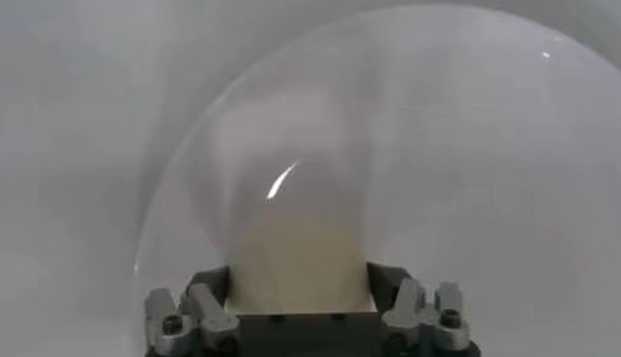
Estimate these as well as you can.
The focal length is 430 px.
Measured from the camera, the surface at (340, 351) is 14.3 centimeters away.
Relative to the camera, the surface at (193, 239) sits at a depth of 22.6 centimeters.
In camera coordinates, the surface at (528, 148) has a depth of 25.1 centimeters.
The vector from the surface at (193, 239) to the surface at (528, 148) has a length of 19.6 centimeters.
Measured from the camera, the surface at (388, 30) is 23.2 centimeters away.
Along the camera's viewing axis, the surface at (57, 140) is 24.1 centimeters out.
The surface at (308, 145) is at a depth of 23.9 centimeters.
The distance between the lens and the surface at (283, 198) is 24.0 centimeters.
